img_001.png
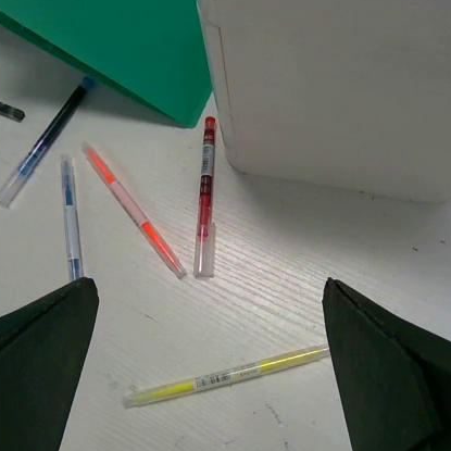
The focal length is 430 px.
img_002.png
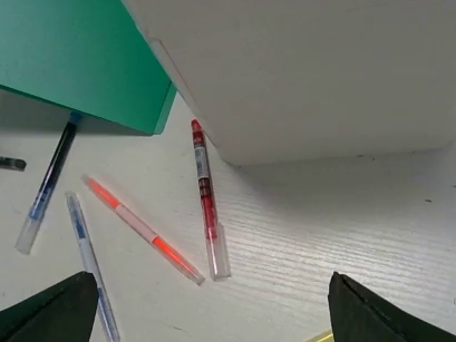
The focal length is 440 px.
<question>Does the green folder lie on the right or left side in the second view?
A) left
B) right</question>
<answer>A</answer>
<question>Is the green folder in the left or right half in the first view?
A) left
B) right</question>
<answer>A</answer>
